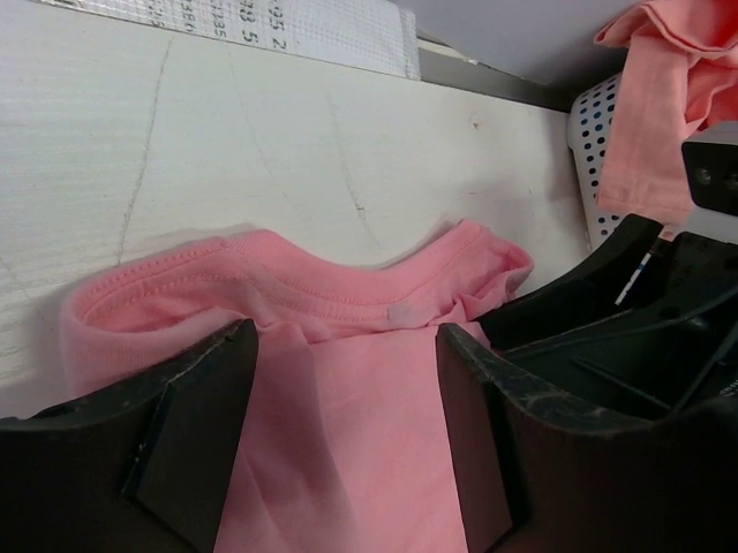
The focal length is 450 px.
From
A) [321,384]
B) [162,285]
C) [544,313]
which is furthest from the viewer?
[544,313]

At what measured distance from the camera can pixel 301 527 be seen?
5.89 inches

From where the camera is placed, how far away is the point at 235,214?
159 mm

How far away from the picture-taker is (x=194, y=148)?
15.0 centimetres

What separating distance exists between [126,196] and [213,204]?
28mm

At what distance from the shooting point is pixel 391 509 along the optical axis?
0.604ft

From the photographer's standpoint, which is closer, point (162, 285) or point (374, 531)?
point (162, 285)

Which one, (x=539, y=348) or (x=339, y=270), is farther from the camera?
(x=539, y=348)

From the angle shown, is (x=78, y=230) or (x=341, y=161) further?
(x=341, y=161)

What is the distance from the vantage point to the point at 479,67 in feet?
1.12

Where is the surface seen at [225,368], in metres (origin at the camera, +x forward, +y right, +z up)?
(0.119, -0.036, -0.023)

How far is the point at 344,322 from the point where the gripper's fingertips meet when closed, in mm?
34

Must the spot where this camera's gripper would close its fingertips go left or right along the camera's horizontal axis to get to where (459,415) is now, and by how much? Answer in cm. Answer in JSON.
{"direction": "right", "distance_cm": 3.1}

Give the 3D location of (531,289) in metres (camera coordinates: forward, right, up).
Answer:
(0.321, 0.121, -0.006)

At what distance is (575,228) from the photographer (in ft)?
1.32

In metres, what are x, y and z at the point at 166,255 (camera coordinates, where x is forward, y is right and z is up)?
(0.135, -0.058, 0.008)

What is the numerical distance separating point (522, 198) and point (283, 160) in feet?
0.70

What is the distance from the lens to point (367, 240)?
206mm

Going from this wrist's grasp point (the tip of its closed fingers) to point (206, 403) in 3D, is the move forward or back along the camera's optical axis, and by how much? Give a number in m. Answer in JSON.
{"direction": "back", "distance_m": 0.043}

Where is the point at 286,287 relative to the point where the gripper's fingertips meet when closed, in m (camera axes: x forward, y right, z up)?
(0.014, -0.021, 0.014)

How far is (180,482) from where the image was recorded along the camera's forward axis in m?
0.09

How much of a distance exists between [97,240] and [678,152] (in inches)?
14.80

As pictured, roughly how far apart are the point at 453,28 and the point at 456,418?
0.27m

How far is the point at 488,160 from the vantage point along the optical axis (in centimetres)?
29.7

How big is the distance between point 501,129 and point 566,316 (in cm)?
14.0

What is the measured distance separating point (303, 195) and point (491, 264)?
0.13 m

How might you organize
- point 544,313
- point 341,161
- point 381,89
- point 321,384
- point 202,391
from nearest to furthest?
point 202,391
point 321,384
point 341,161
point 381,89
point 544,313
